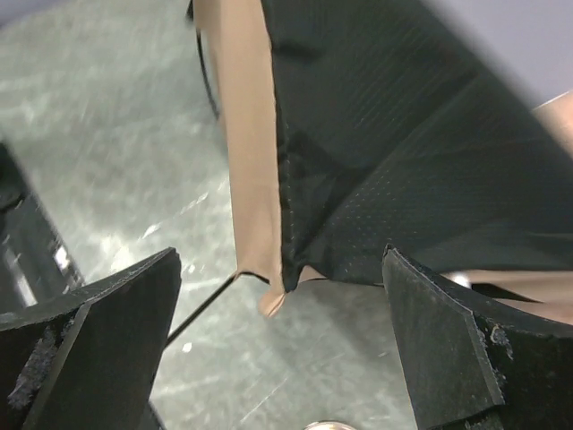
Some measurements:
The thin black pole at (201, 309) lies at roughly 48.6 cm from the camera.
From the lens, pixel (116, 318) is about 9.6 cm away.
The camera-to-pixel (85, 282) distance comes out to 49.4 cm.
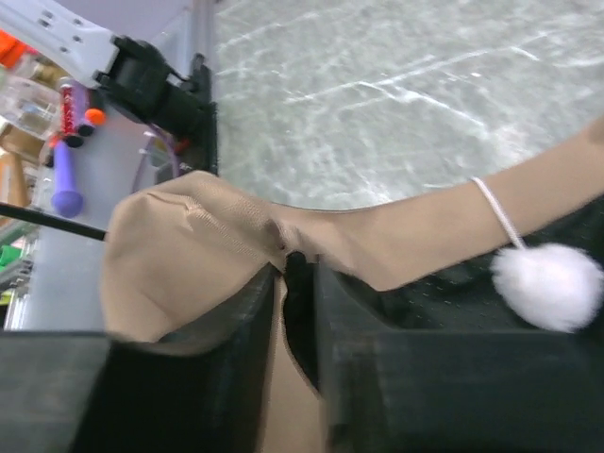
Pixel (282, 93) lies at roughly 47.4 cm from the camera.
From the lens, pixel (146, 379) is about 3.9 cm away.
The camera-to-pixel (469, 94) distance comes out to 33.2 cm.
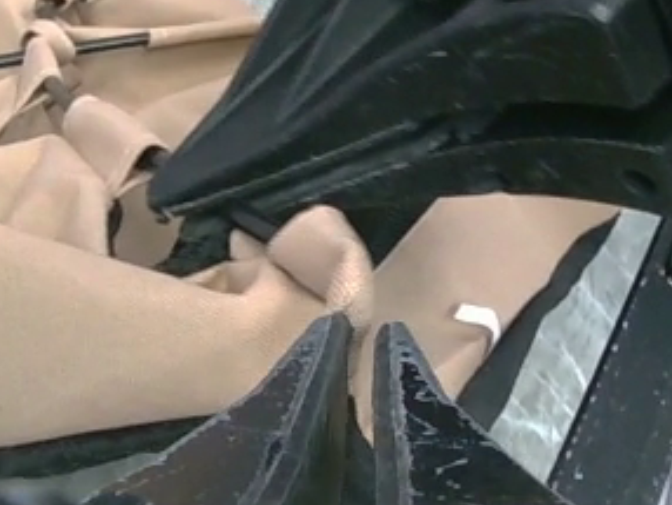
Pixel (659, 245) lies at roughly 62.1 cm from the camera.
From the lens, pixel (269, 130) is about 20.0 cm away.
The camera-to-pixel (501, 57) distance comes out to 15.9 cm.
